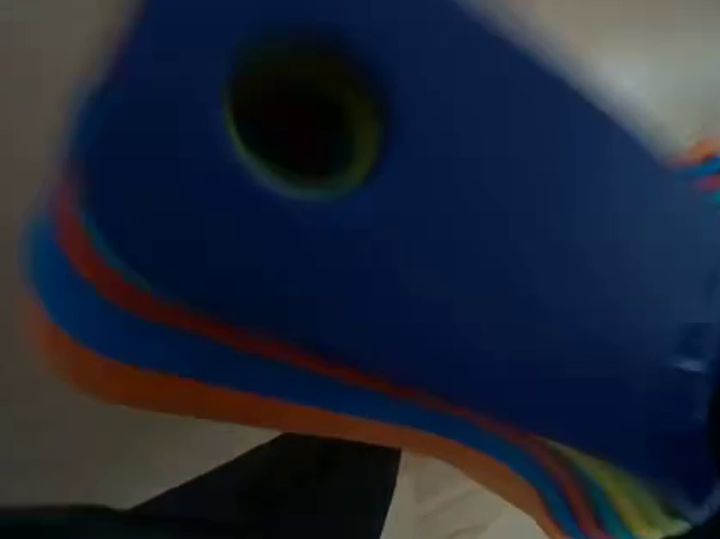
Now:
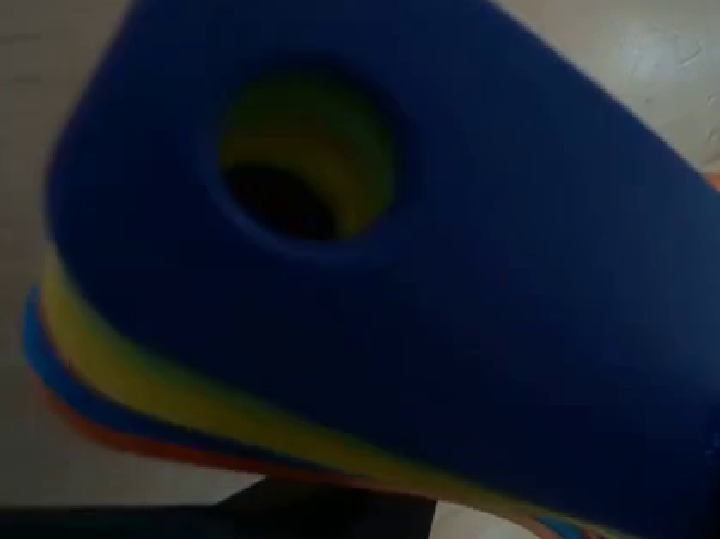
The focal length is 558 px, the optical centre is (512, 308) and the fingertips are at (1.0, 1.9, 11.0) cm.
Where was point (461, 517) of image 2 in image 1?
[477, 500]
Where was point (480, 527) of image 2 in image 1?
[496, 514]
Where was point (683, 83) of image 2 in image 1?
[658, 97]
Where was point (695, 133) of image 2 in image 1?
[669, 139]
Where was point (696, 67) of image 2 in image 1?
[670, 84]
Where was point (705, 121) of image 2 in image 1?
[680, 129]
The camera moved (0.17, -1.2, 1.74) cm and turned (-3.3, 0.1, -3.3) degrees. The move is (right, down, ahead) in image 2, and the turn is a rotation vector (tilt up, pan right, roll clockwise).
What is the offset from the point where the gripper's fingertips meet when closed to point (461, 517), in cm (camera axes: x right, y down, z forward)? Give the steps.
Match in image 1: (477, 500)
Lens distortion: small
With the camera's turn undone = (477, 500) rotated by (3.3, -0.1, 3.3) degrees = (467, 462)
Parallax in y = 462 − 517 = -55 px
Pixels from centre = 462 − 308 = 154 px
Depth = (focal length × move down − pixels from centre × move ahead) / parallax = (558 × (-1.2) − 154 × 1.74) / (-55) = (-669.6 − 267.96) / (-55) = -937.56 / (-55) = 17.0 cm
Right of the camera = (x − centre x) × depth / focal length = (461 − 512) × 17.0 / 558 = -1.6 cm
Down from the camera = (y − centre y) × depth / focal length = (517 − 308) × 17.0 / 558 = 6.4 cm
Offset = (right, down, depth) − fingertips = (-1.6, 6.4, 17.0) − (1.0, 1.9, 11.0) = (-2.6, 4.5, 6.0) cm
Between the fingers? no
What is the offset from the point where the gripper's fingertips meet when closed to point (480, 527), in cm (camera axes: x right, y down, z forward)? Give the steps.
Match in image 1: (496, 514)
Lens distortion: small
With the camera's turn undone = (496, 514) rotated by (3.3, -0.1, 3.3) degrees = (485, 477)
Parallax in y = 477 − 527 = -50 px
Pixels from centre = 477 − 308 = 169 px
Depth = (focal length × move down − pixels from centre × move ahead) / parallax = (558 × (-1.2) − 169 × 1.74) / (-50) = (-669.6 − 294.06) / (-50) = -963.66 / (-50) = 19.3 cm
Right of the camera = (x − centre x) × depth / focal length = (480 − 512) × 19.3 / 558 = -1.1 cm
Down from the camera = (y − centre y) × depth / focal length = (527 − 308) × 19.3 / 558 = 7.6 cm
Offset = (right, down, depth) − fingertips = (-1.1, 7.6, 19.3) − (1.0, 1.9, 11.0) = (-2.1, 5.7, 8.3) cm
Between the fingers? no
